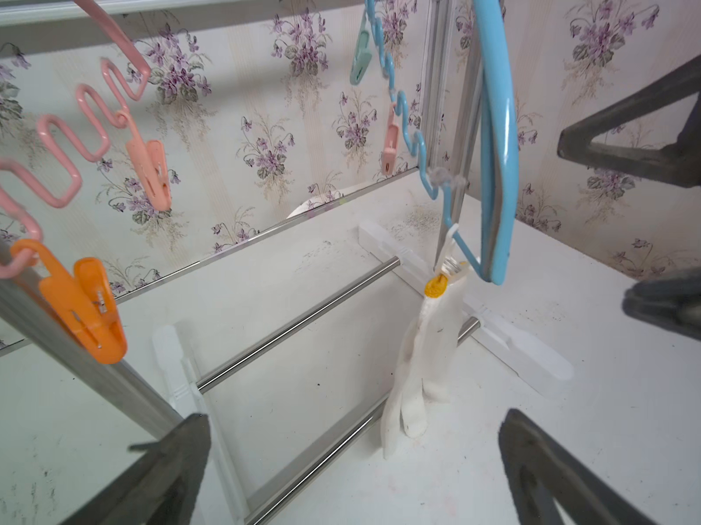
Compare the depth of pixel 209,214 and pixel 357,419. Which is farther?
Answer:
Pixel 209,214.
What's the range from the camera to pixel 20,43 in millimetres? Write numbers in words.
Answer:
Three hundred fifty-four millimetres.
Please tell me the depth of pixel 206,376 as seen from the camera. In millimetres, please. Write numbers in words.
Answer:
Three hundred ninety-one millimetres.
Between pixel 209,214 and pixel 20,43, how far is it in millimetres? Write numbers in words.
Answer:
Three hundred five millimetres.
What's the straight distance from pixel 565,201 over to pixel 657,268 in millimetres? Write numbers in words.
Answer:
One hundred eighty-five millimetres.
